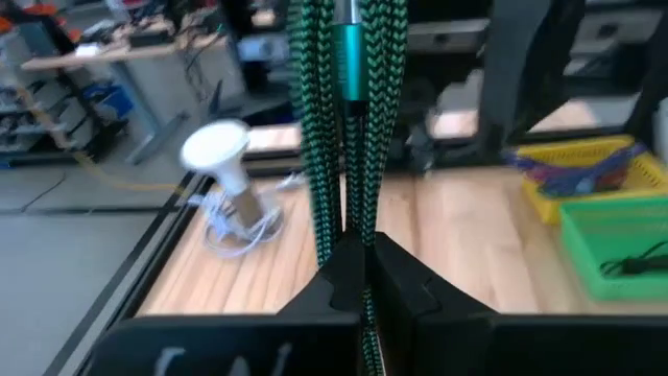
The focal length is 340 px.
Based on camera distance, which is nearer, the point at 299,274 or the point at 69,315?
the point at 299,274

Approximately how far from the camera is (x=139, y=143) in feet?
9.016

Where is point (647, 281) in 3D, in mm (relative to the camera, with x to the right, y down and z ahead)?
(320, 93, 344)

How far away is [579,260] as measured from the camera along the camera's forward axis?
38.9 centimetres

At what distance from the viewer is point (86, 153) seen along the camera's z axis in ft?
8.314

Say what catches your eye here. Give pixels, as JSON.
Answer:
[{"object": "folded cable", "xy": [355, 226]}, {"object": "green braided USB cable", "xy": [317, 125]}]

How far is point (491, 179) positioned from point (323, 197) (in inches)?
20.35

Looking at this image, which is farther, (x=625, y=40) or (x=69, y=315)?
(x=69, y=315)

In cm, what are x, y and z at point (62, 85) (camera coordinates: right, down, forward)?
(-196.4, -75.7, 239.2)

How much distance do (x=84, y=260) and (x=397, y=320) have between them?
7.551 ft

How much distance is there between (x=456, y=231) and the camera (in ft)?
1.583

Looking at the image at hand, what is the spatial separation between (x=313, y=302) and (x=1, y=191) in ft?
11.684

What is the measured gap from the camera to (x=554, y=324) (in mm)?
35

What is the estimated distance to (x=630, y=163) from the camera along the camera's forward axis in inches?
17.75

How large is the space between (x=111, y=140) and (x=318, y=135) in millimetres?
3297

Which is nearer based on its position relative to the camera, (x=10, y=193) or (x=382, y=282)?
(x=382, y=282)

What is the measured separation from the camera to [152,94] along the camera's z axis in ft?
11.143

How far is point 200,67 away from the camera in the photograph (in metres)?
1.813
